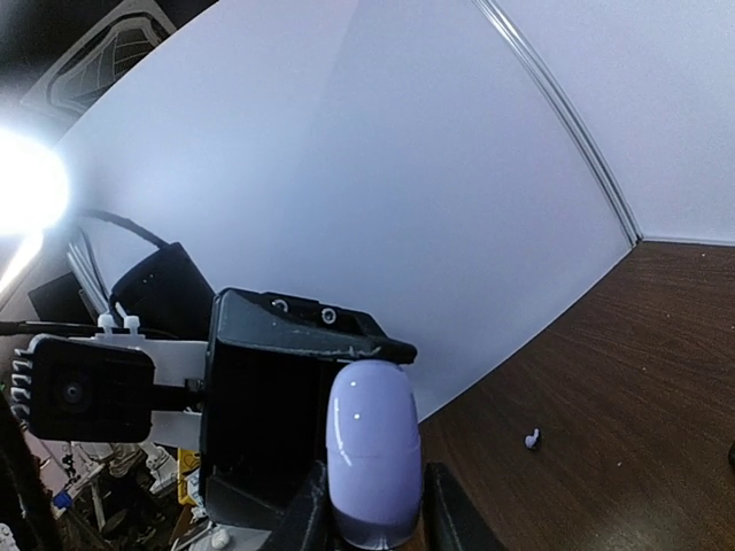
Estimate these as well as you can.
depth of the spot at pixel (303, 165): 27.1 in
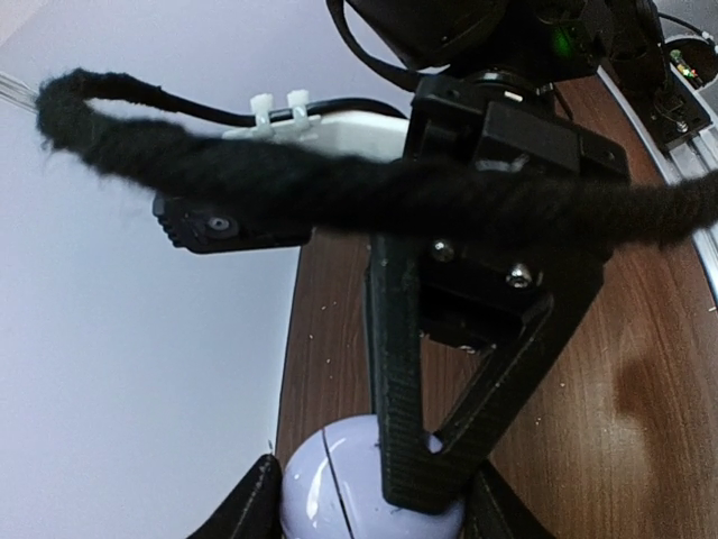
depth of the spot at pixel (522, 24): 5.2 in
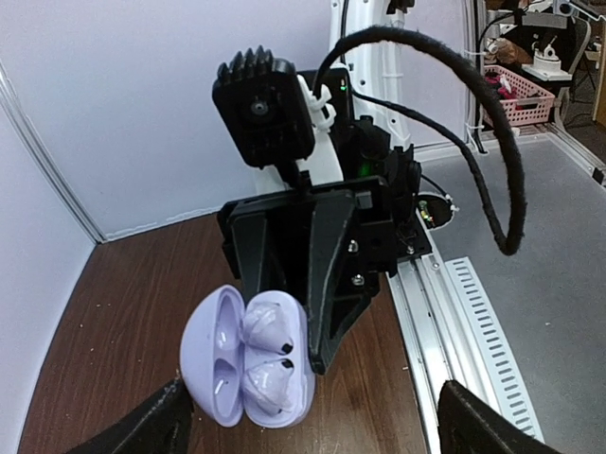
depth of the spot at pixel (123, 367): 17.2 in
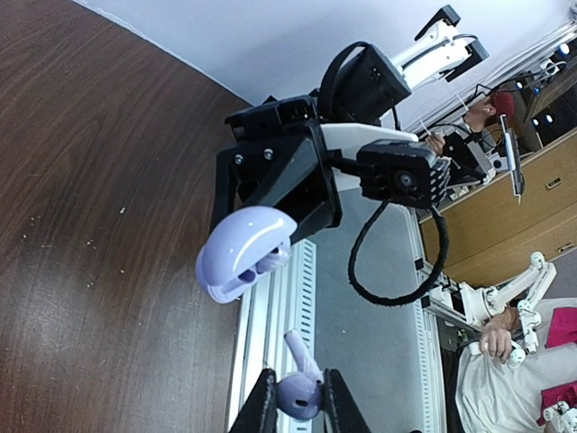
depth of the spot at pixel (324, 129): 7.9 in
